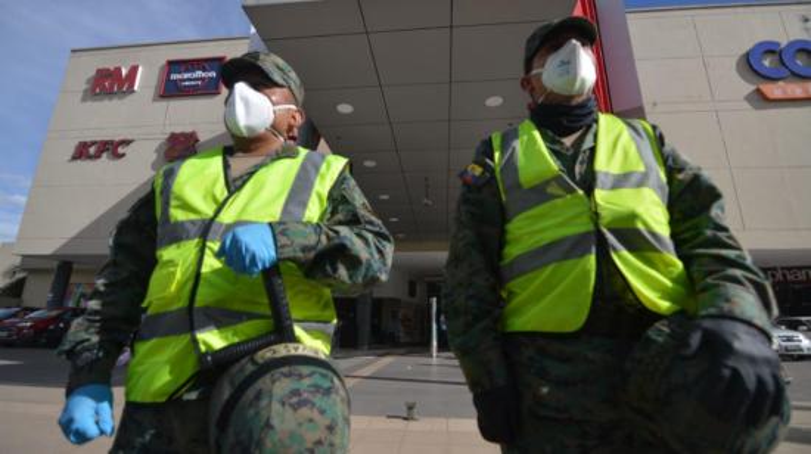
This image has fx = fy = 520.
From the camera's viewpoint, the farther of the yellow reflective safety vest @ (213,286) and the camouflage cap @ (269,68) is the camouflage cap.
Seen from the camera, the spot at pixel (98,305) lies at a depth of 1.228 metres.
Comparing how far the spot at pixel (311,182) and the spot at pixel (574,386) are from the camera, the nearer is the spot at pixel (574,386).
